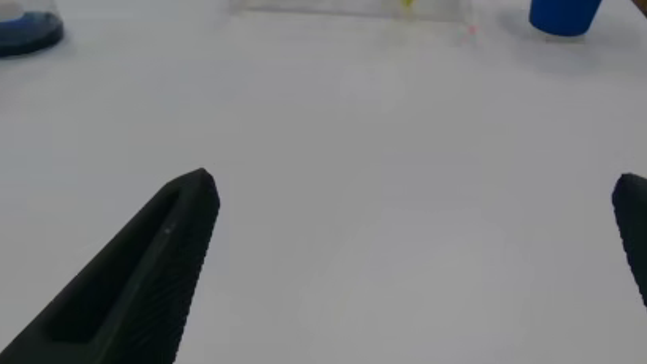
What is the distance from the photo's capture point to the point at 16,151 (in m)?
0.360

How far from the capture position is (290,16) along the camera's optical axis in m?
0.522

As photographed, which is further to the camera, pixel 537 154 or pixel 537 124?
pixel 537 124

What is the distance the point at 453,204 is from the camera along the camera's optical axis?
0.310 metres

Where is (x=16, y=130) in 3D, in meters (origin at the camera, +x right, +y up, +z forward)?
(-0.210, 0.035, 0.378)

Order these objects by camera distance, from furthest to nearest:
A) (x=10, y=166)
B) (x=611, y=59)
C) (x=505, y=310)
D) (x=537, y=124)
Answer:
1. (x=611, y=59)
2. (x=537, y=124)
3. (x=10, y=166)
4. (x=505, y=310)

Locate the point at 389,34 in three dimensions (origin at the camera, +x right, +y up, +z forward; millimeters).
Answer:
(65, 140, 492)

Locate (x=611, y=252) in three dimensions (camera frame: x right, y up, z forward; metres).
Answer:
(0.165, -0.040, 0.276)

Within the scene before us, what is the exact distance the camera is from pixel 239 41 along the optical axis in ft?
1.576

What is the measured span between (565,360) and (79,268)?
248 millimetres

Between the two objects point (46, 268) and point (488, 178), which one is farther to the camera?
point (488, 178)

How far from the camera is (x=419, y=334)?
24.0cm

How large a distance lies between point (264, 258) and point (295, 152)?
95 mm

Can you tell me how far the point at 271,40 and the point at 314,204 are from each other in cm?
22.6

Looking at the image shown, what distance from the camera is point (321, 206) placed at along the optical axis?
31.2 centimetres

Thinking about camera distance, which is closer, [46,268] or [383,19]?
[46,268]

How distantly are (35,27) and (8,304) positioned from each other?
10.95 inches

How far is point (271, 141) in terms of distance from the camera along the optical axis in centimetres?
36.3

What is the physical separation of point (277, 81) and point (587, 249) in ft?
0.874

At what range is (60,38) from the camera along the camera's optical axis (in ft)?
1.587

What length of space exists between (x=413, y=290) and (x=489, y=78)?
0.241 metres

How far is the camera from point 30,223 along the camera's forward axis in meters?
0.307

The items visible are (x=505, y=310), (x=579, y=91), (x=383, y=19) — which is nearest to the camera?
(x=505, y=310)
